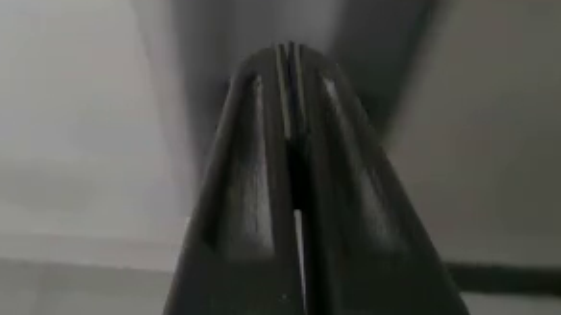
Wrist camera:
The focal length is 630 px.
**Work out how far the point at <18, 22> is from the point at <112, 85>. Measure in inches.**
3.8

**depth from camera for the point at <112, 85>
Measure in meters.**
0.513

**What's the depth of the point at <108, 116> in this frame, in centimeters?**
56.1

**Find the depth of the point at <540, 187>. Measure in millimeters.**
708

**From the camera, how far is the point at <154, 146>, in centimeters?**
61.2

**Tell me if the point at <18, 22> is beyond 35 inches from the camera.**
No.

